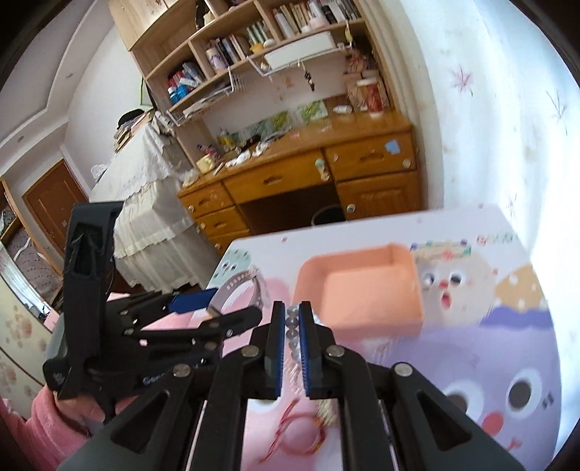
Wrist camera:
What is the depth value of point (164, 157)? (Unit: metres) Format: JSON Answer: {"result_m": 1.076}
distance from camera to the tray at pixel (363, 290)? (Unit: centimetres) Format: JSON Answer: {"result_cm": 32.5}
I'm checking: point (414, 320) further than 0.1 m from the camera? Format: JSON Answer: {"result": true}
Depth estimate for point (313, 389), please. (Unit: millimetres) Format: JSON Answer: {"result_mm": 64}
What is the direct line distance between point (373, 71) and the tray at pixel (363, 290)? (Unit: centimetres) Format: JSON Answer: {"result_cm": 107.3}
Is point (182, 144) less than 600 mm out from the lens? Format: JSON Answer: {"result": false}
